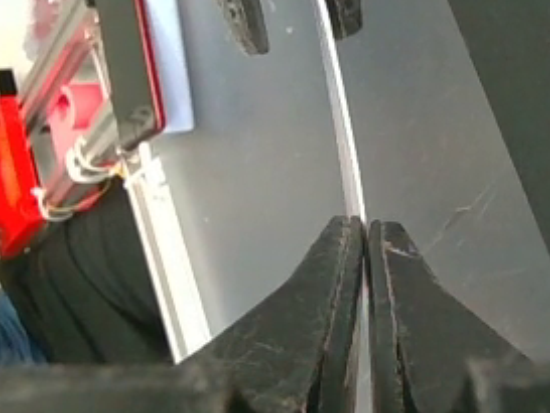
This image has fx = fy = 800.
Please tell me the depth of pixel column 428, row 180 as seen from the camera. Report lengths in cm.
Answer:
Around 42.6 centimeters.
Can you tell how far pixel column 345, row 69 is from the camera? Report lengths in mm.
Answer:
Somewhere near 471 millimeters.
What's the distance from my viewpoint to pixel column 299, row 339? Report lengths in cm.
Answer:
Its depth is about 8.8 centimeters.
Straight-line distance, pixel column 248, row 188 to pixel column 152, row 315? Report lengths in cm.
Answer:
About 31.9 centimeters.
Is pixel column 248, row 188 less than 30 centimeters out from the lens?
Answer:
No.
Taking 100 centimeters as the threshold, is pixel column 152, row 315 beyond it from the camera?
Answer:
No.
